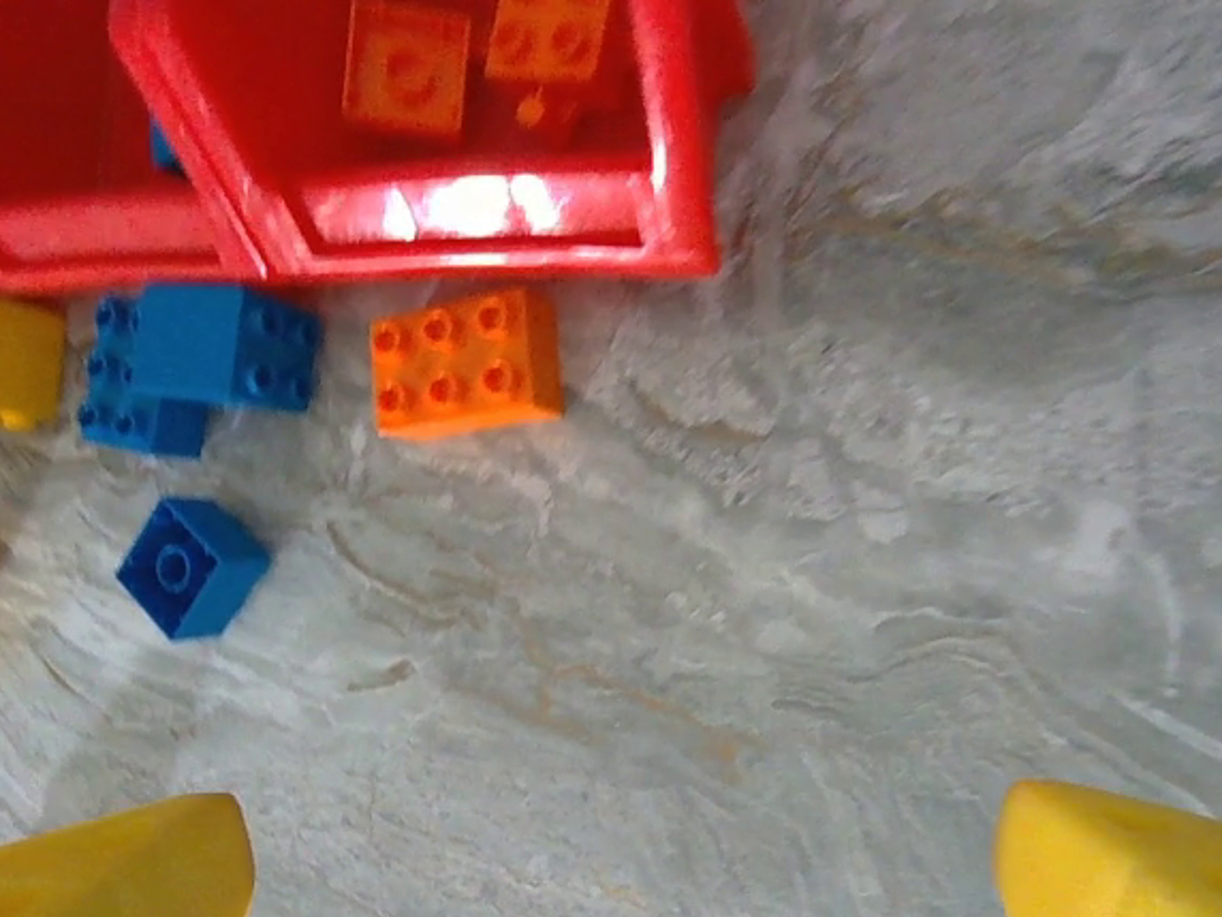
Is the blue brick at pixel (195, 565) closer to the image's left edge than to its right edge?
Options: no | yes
yes
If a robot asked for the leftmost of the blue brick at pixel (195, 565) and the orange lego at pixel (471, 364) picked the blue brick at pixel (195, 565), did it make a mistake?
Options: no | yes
no
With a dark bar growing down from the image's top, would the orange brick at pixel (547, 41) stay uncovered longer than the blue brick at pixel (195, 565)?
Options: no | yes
no
